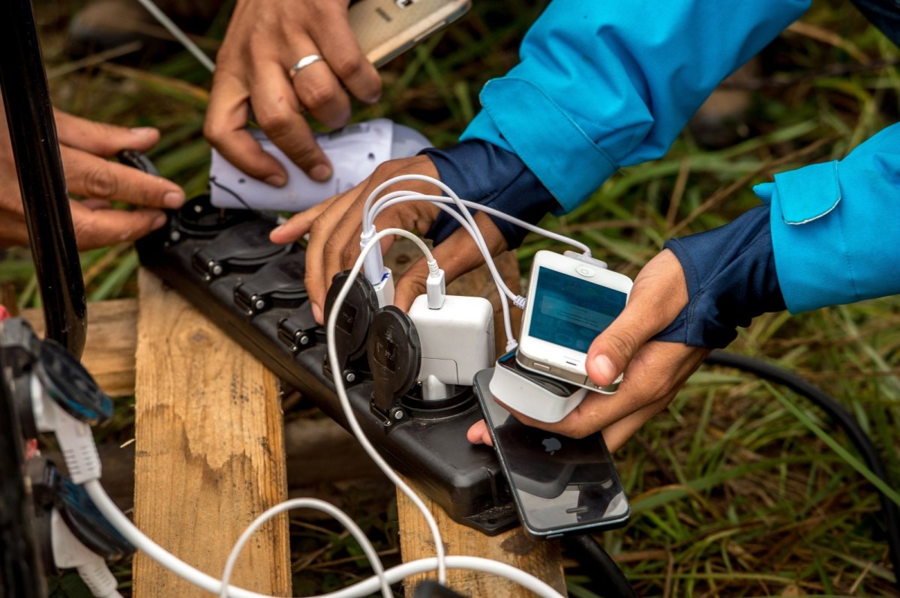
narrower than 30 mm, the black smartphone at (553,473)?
No
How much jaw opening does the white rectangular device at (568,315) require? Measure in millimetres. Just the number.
50
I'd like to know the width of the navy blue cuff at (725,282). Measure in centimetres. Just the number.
8.4
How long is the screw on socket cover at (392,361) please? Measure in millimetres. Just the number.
71
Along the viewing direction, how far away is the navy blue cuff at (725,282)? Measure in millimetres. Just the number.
876
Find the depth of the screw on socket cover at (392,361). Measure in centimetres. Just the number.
84.2
